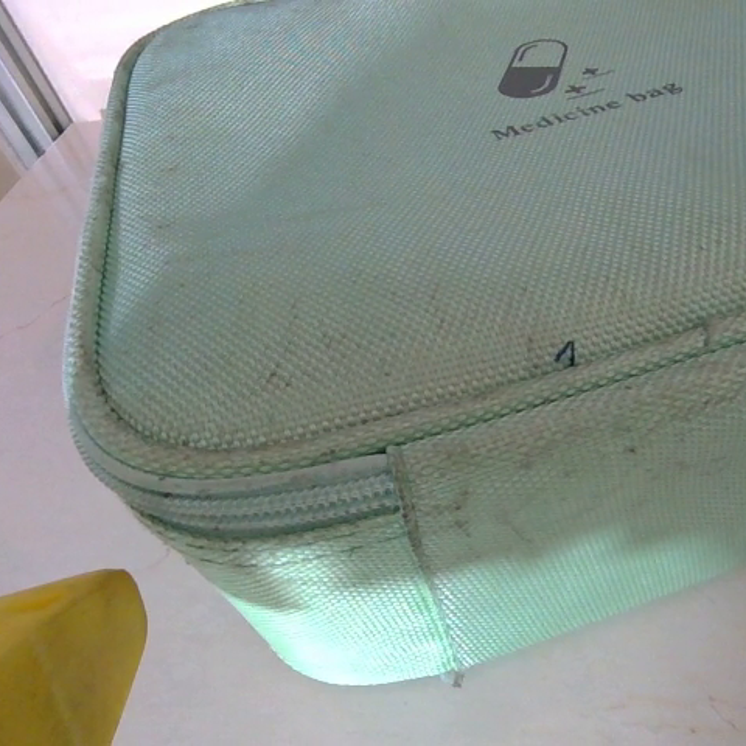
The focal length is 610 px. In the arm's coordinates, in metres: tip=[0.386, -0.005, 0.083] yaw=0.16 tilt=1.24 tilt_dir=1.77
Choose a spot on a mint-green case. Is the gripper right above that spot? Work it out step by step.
Mint-green case: pixel (496, 319)
Going straight down, the gripper lands at: (482, 721)
Error right in the picture: about 0.011 m
Error up in the picture: about 0.037 m
Picture right, in the arm's axes = (cos(yaw), sin(yaw)) = (cos(0.16), sin(0.16)) = (0.987, 0.159)
Picture up, in the arm's axes = (-sin(yaw), cos(yaw)) = (-0.159, 0.987)
Move = error right * picture right + error up * picture up = 0.011 * (0.987, 0.159) + 0.037 * (-0.159, 0.987) = (0.005, 0.038) m
New position = tip + move = (0.386, -0.005) + (0.005, 0.038) = (0.391, 0.033) m
Distance to move = sqrt(0.005^2 + 0.038^2) = 0.038 m
Lined up (within 0.02 m)? 0.038 >= 0.02, so no
